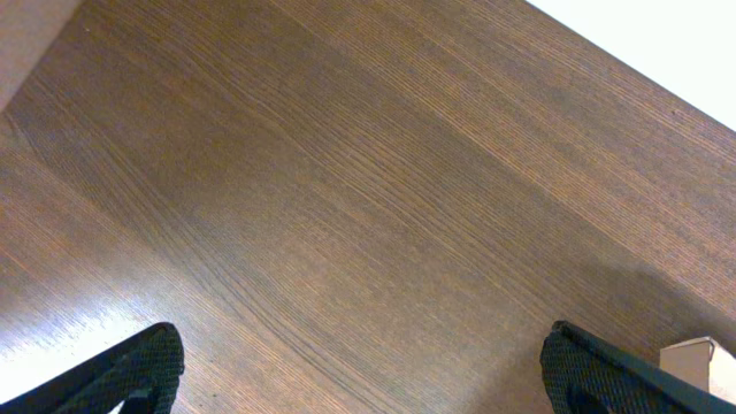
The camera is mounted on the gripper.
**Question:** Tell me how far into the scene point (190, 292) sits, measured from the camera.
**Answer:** 0.374 meters.

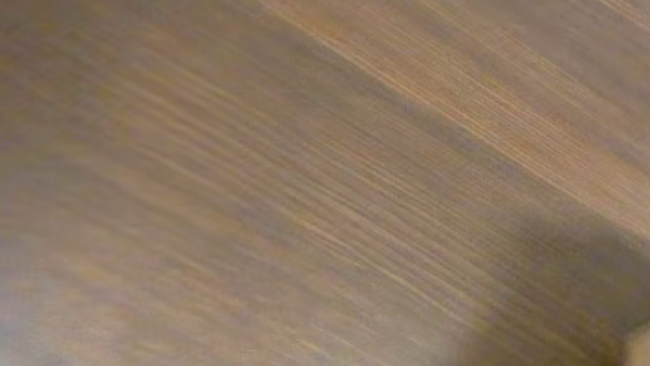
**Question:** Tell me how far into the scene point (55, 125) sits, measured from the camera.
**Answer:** 0.350 meters.

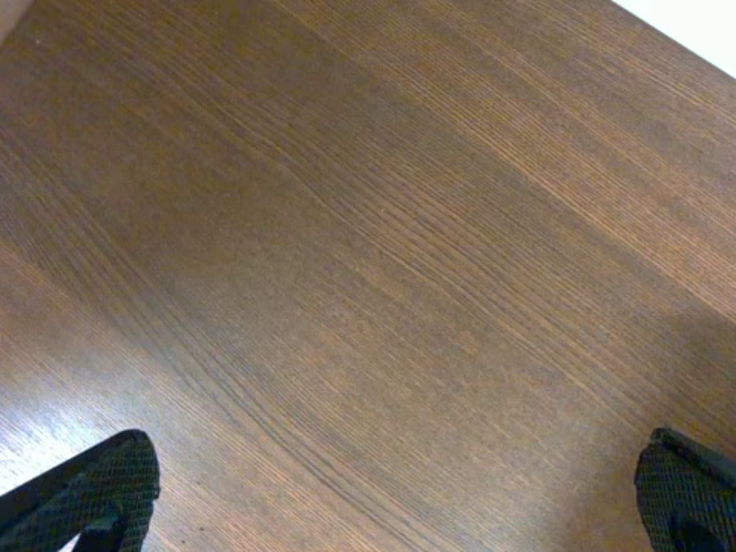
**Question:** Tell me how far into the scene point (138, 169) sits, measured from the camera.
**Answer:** 0.407 meters.

